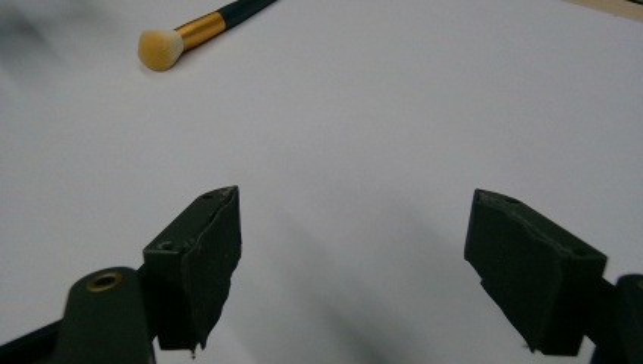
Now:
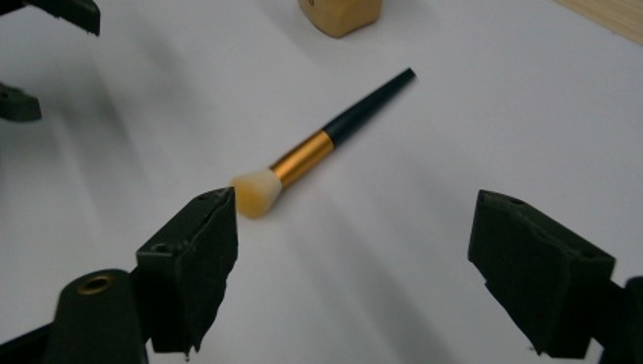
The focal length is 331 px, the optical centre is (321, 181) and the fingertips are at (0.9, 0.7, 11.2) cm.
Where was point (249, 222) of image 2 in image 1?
[154, 72]
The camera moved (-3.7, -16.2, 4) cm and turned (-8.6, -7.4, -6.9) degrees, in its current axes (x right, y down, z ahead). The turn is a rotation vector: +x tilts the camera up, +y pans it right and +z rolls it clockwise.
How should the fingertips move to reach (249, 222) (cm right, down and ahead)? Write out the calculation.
In image 1: (154, 72)
Lens distortion: small
Corrected for the turn = (154, 72) rotated by (8.6, 7.4, 6.9) degrees = (213, 4)
Parallax in y = 4 − 222 = -218 px
Pixels from centre = 4 − 181 = -177 px
Depth = (focal length × move down − pixels from centre × move ahead) ÷ parallax = (331 × (-16.2) − (-177) × 4) ÷ (-218) = (-5362.2 − (-708)) ÷ (-218) = -4654.2 ÷ (-218) = 21.3 cm
Right of the camera = (x − centre x) × depth ÷ focal length = (249 − 321) × 21.3 ÷ 331 = -4.6 cm
Down from the camera = (y − centre y) × depth ÷ focal length = (222 − 181) × 21.3 ÷ 331 = 2.6 cm
From the fingertips = (right, down, depth) − fingertips = (-4.6, 2.6, 21.3) − (0.9, 0.7, 11.2) = (-5.5, 1.9, 10.1) cm
Would closing now pinch that exact spot? no
